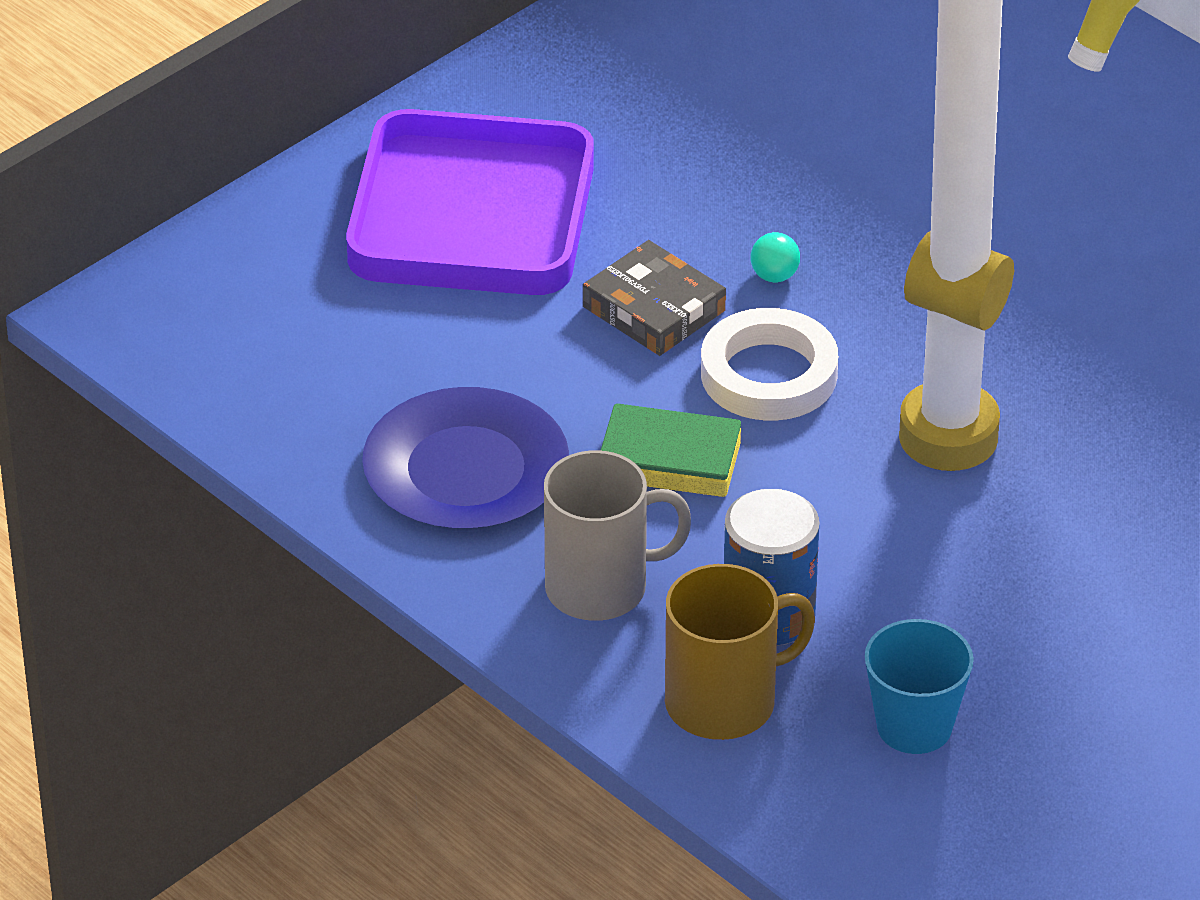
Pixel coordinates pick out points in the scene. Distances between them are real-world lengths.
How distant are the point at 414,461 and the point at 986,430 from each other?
0.472 meters

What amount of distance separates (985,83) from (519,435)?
53.7cm

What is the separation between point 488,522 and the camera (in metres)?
3.830

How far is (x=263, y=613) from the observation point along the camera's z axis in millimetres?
4537

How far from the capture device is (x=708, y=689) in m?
3.636

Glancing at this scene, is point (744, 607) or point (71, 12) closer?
point (744, 607)

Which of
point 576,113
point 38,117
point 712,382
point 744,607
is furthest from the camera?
point 38,117

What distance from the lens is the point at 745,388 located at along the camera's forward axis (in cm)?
393.3

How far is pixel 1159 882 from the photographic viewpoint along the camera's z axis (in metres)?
3.564

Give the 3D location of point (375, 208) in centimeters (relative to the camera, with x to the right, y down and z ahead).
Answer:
(-19.7, -21.2, 413.6)

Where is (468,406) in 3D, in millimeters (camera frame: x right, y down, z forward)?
(-110, -36, 3937)

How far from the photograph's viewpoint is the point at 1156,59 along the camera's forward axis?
429.4 cm

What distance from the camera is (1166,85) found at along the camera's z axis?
4266 millimetres

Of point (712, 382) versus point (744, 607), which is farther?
point (712, 382)

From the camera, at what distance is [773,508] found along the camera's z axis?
370.3 cm

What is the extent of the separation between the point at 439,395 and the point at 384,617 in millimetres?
233

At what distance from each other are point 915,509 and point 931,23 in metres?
0.647
